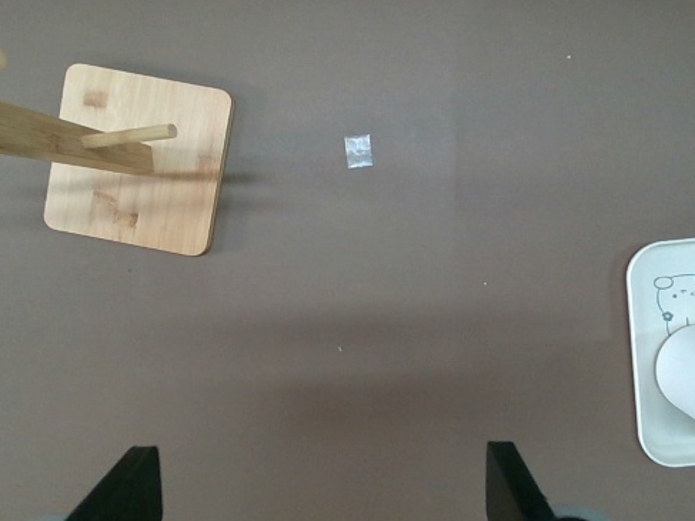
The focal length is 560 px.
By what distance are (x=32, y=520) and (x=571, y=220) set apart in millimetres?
610

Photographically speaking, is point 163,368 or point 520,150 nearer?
point 520,150

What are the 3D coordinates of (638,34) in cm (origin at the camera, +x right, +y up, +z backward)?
(27.1, 21.0, -50.0)

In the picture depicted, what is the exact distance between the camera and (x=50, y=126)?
346 millimetres

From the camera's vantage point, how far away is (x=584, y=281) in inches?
20.52

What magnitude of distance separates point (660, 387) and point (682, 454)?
2.84 inches

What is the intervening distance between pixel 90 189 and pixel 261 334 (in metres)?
0.213

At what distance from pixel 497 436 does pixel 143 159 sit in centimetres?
42.3

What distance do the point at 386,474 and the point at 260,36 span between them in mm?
438

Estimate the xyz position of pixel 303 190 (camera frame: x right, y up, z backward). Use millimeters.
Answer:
(-42, 67, -526)

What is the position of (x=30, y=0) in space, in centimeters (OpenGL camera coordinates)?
(-30.1, 24.7, -52.3)

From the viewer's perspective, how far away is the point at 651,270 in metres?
0.515

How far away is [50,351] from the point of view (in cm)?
55.1

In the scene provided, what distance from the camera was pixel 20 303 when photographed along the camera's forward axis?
548 millimetres

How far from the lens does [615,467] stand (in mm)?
534

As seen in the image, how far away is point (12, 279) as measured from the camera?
21.53 inches

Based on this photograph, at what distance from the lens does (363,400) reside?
21.27 inches

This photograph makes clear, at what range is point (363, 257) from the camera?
1.735ft

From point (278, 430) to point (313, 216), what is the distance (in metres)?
0.212

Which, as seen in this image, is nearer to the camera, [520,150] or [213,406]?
[520,150]

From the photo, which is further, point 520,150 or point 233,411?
point 233,411
